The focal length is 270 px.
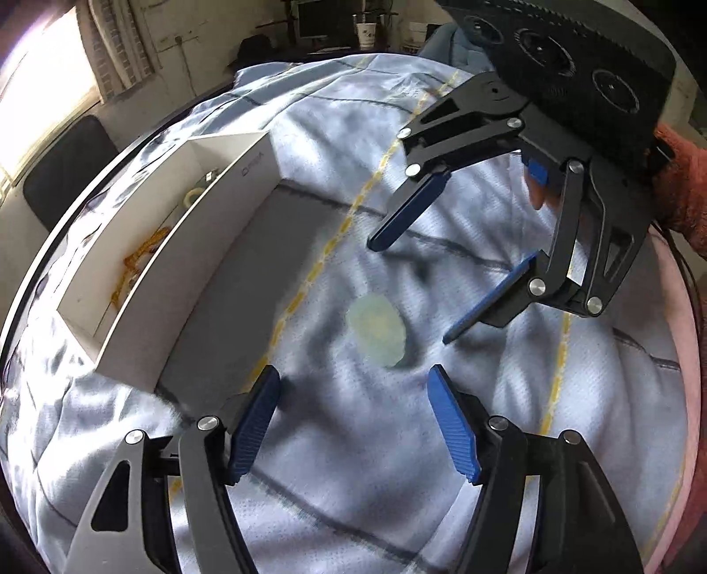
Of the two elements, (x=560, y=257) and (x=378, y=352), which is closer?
(x=560, y=257)

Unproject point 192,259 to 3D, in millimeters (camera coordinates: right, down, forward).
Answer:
(-92, -23, 133)

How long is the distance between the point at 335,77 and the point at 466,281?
0.370m

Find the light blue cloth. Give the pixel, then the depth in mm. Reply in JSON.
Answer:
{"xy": [353, 463], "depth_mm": 106}

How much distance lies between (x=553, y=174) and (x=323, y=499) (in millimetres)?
191

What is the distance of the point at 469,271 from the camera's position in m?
0.149

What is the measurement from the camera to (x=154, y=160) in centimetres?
26.7

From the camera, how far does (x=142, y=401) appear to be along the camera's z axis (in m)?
0.117

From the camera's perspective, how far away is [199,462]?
0.056 metres

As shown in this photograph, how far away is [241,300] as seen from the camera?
146mm

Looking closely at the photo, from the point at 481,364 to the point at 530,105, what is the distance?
5.52 inches

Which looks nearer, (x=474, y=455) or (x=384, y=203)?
(x=474, y=455)

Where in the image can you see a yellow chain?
(134, 259)

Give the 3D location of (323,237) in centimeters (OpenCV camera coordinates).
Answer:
(-1.9, -3.9, 16.5)

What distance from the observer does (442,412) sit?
9.4 cm

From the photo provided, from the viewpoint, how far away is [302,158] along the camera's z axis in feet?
0.671

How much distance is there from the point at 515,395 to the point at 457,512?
0.205ft

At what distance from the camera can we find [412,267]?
15.3 centimetres

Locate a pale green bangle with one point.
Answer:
(377, 330)

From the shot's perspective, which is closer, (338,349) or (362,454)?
(362,454)
